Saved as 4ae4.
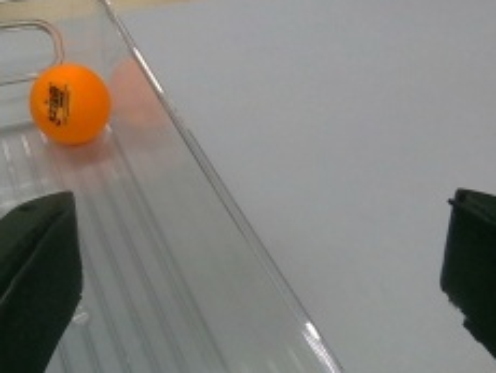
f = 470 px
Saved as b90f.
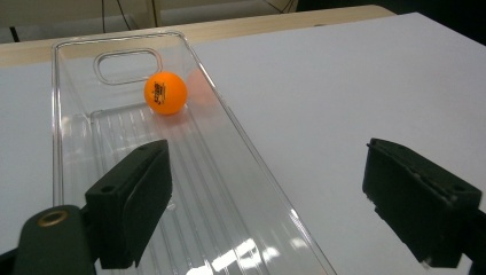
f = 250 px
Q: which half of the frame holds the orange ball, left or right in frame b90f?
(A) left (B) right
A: A
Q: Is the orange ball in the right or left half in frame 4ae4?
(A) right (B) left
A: B
